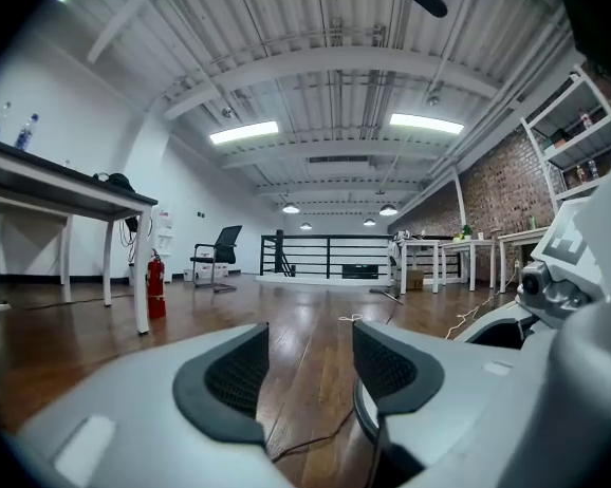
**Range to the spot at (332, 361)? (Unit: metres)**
About 0.598 metres

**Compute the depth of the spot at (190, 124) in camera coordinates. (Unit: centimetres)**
About 229.3 centimetres

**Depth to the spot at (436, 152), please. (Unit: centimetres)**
About 255.3 centimetres

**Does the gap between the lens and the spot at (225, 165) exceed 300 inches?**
No

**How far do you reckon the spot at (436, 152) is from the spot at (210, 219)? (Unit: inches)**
About 206.8 inches

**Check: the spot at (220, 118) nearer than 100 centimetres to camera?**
No

